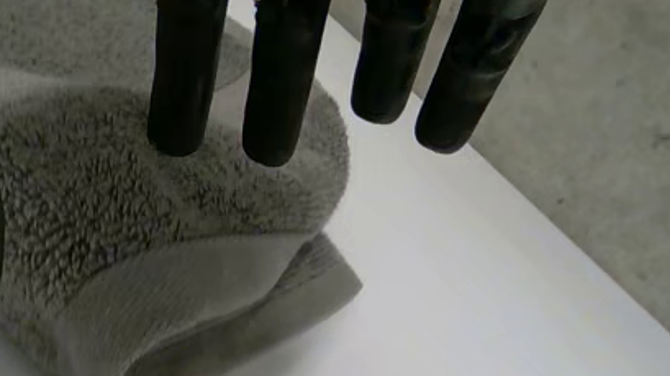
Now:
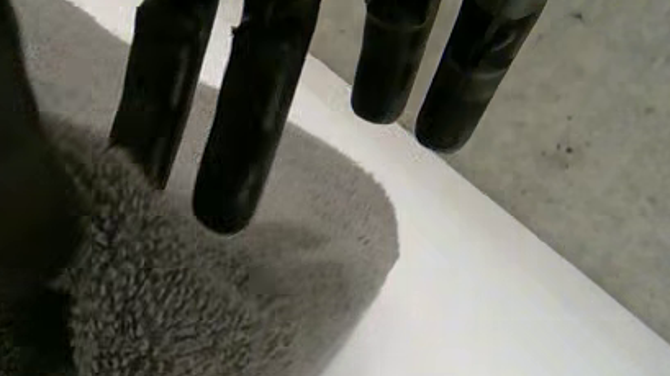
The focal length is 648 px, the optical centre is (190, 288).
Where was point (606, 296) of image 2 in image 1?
[485, 163]
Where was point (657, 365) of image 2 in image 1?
[516, 225]
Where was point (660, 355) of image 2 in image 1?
[524, 217]
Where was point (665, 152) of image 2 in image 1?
[549, 15]
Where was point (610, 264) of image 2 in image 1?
[492, 131]
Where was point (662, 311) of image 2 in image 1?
[536, 178]
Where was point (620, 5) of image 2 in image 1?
out of view
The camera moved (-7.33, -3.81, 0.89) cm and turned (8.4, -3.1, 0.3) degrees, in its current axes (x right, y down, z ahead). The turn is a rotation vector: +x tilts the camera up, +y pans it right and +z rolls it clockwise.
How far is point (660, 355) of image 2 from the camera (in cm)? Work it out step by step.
Match in image 1: (524, 217)
Lens distortion: too large to triangulate
Estimated depth ≈ 52.7 cm
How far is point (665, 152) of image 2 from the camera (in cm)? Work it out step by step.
Match in image 1: (549, 15)
Lens distortion: too large to triangulate
Estimated depth ≈ 55.5 cm
